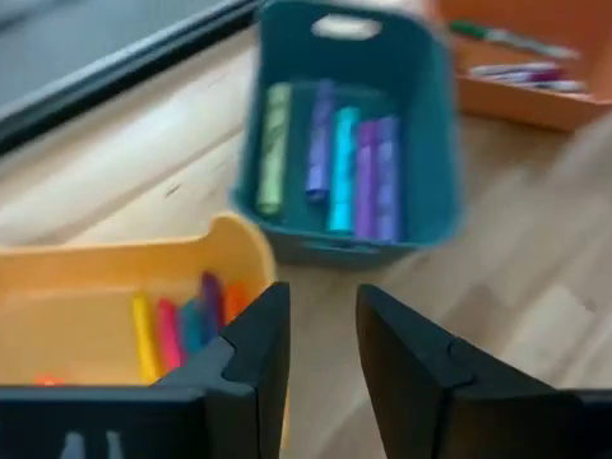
Question: What is the current distance between the fingertips and the teal bin at <370, 50>? No need to be exact. Answer in a sentence.
Answer: That's about 301 mm.

Question: Say whether the orange marker at <233, 293> is left of the gripper.
Answer: yes

Question: From where the fingers are now, what move reaches the orange bin at <7, 316>? Give all three directions. No need to be exact. Reply in plain English.
Answer: 199 mm left, 89 mm down and 138 mm forward, relative to the hand.

Question: How much approach distance remains between the fingertips and the orange marker at <233, 293>? No need to be exact. Tell me briefly.
Answer: Estimated 156 mm.

